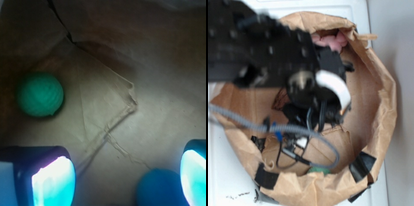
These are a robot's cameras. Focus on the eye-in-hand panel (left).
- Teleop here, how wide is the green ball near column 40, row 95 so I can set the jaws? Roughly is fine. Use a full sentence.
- The width across the green ball near column 40, row 95 works out to 4 cm.
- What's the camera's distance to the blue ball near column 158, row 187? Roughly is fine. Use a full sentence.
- In this image, the depth of the blue ball near column 158, row 187 is roughly 12 cm.
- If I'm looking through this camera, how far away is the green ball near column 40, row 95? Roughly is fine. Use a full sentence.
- The green ball near column 40, row 95 lies at roughly 11 cm from the camera.
